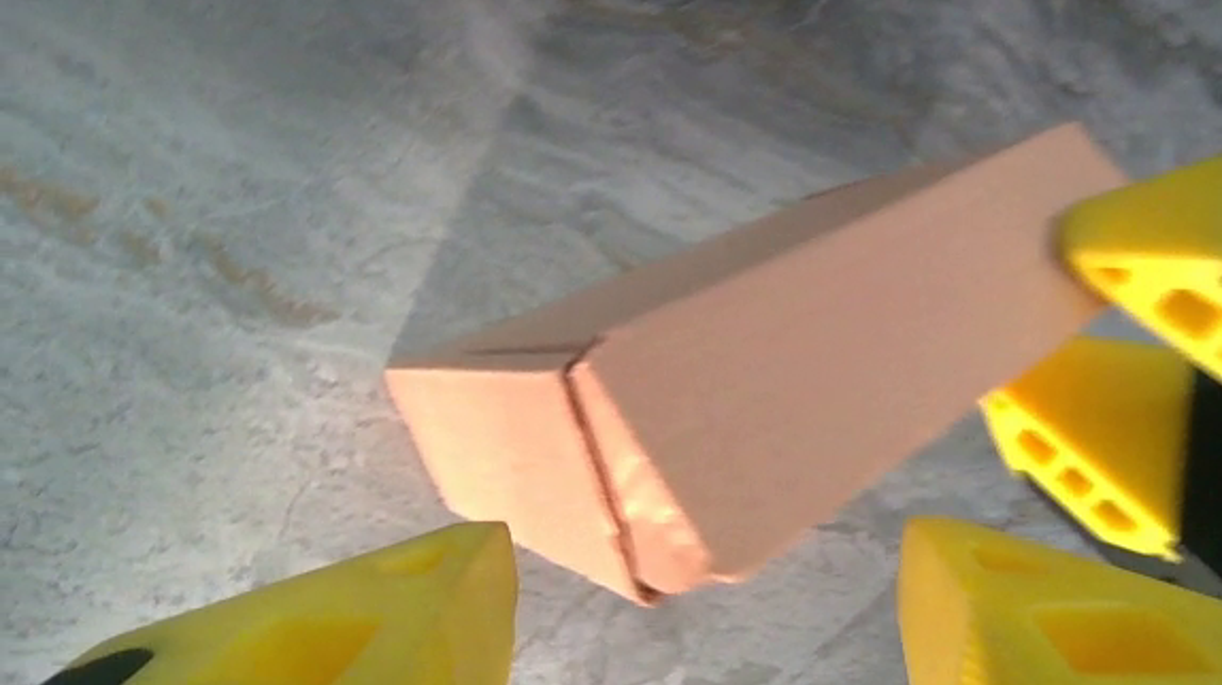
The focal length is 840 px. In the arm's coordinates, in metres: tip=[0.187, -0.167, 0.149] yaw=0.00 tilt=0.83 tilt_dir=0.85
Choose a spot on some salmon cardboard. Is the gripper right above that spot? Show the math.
Salmon cardboard: at (661, 426)
Where the gripper would land: (380, 460)
Error right in the picture ≈ 0.012 m
Error up in the picture ≈ 0.013 m
Picture right, in the arm's axes = (cos(yaw), sin(yaw)) = (cos(0.00), sin(0.00)) = (1.000, 0.000)
Picture up, in the arm's axes = (-sin(yaw), cos(yaw)) = (0.000, 1.000)
Move = error right * picture right + error up * picture up = 0.012 * (1.000, 0.000) + 0.013 * (0.000, 1.000) = (0.012, 0.013) m
Goal = tip + move = (0.187, -0.167) + (0.012, 0.013) = (0.199, -0.154) m
Length of the move = sqrt(0.012^2 + 0.013^2) = 0.018 m
Lined up (within 0.02 m)? 0.018 < 0.02, so yes
